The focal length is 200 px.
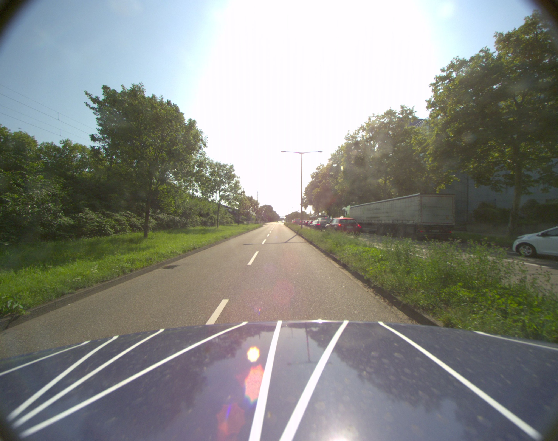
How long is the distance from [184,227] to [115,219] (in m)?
8.64

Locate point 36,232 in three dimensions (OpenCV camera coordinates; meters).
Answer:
(-10.57, 0.42, 8.51)

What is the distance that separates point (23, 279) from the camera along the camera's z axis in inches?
184

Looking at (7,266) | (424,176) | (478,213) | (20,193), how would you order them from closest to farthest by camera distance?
(7,266) < (20,193) < (478,213) < (424,176)

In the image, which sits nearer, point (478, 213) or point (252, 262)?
point (252, 262)

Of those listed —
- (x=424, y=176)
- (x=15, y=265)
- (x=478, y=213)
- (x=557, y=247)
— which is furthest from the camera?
(x=424, y=176)

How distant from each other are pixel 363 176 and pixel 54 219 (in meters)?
30.4

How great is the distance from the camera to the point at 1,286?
414 centimetres

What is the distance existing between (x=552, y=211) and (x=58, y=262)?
33605 millimetres

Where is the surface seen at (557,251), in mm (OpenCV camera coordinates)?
(10299, 1081, 7263)

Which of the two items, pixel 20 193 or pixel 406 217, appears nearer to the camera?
pixel 20 193

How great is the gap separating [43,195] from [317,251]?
14646mm

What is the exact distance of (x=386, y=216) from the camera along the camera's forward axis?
18.5 metres

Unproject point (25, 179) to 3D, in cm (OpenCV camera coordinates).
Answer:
(-1200, -203, 924)

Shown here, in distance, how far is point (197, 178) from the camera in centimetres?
1337

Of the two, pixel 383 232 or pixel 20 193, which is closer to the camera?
pixel 20 193

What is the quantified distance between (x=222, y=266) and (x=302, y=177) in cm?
1978

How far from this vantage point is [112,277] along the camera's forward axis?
201 inches

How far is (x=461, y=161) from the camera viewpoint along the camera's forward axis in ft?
38.3

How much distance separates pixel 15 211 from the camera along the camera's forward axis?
8640 mm

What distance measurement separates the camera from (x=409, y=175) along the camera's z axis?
2123cm

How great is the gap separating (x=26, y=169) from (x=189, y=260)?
31.6ft

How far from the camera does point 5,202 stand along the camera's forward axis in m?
8.57
